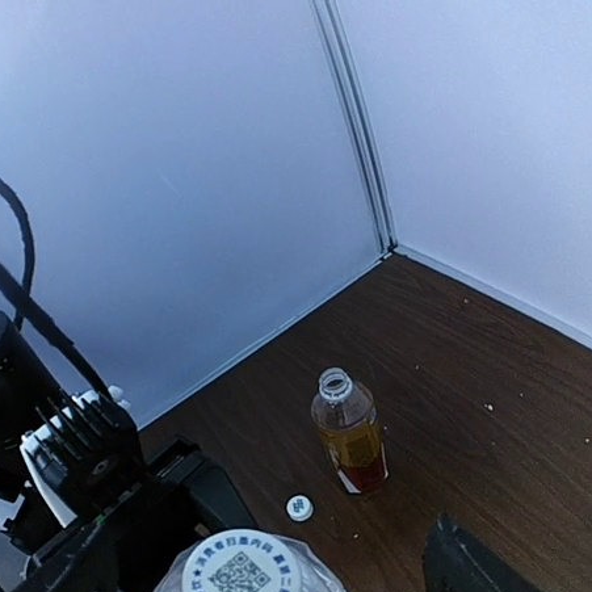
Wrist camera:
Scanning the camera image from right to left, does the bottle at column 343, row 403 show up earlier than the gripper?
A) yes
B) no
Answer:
A) yes
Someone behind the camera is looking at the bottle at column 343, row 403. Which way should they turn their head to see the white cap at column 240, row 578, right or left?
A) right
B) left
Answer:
B) left
